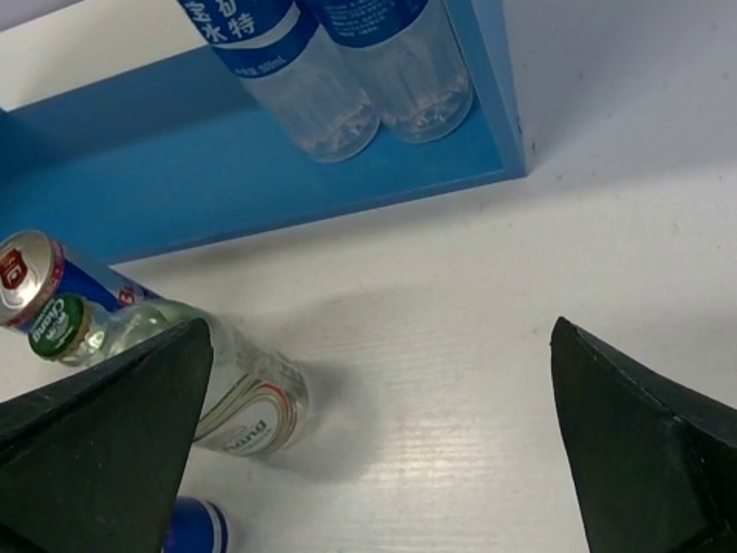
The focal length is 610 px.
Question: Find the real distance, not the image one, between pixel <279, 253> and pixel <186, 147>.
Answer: Roughly 140 mm in a straight line.

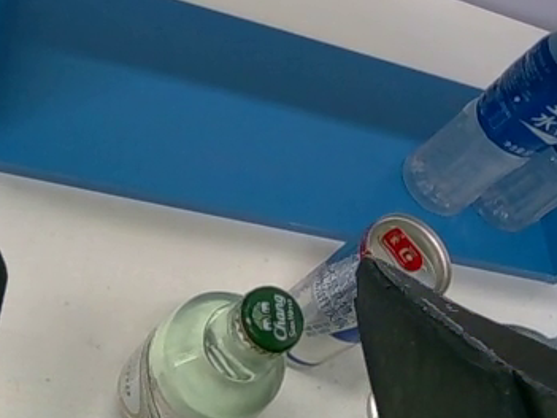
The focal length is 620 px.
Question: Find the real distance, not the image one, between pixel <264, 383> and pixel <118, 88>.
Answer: Roughly 276 mm in a straight line.

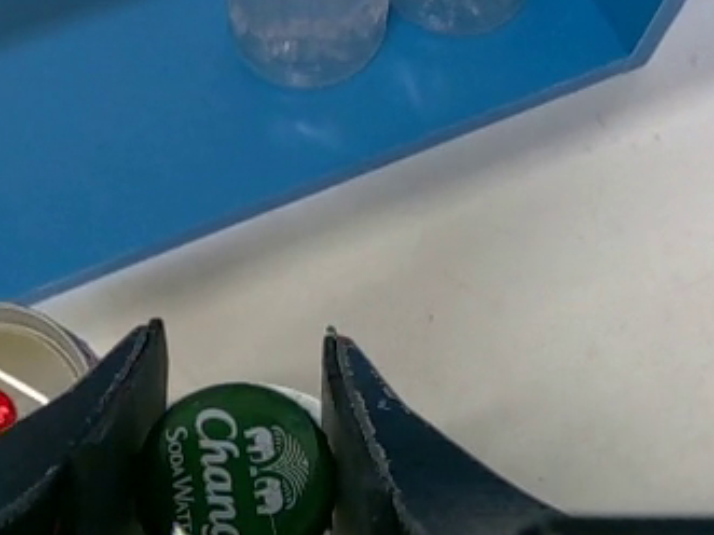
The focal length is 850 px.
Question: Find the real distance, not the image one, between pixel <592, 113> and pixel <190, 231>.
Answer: Roughly 169 mm in a straight line.

